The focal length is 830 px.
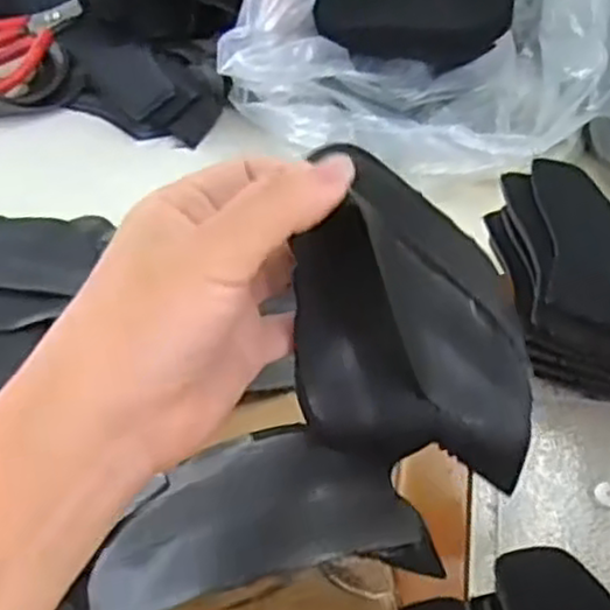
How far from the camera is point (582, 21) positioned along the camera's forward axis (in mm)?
546

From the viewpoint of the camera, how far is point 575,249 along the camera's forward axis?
38.8 centimetres

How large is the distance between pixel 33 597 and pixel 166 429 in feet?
0.183

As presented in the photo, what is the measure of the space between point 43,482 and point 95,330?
0.135 ft

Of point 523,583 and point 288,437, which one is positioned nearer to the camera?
point 523,583

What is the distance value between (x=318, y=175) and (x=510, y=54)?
0.382 m

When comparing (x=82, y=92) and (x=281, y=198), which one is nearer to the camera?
(x=281, y=198)

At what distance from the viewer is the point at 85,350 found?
220 millimetres

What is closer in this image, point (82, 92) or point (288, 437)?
point (288, 437)

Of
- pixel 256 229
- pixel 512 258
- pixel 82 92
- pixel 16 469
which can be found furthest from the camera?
pixel 82 92

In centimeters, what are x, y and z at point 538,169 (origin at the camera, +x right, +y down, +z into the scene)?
(12.1, -7.0, 42.1)

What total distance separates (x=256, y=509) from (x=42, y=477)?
0.123 m

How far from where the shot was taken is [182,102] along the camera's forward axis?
0.606 m

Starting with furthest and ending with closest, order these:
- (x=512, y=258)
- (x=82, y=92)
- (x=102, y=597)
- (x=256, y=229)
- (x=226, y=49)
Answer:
(x=82, y=92)
(x=226, y=49)
(x=512, y=258)
(x=102, y=597)
(x=256, y=229)

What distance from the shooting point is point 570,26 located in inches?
21.63

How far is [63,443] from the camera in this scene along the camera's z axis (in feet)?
0.720

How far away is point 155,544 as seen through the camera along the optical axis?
326 millimetres

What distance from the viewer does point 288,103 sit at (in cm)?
56.8

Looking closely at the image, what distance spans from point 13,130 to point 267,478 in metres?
0.387

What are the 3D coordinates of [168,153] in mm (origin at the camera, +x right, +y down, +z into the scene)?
(-94, -105, 583)

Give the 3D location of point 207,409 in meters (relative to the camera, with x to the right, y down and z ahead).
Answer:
(-0.029, 0.031, 0.248)

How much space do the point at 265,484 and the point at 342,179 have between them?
0.134 meters

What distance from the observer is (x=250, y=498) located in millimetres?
327
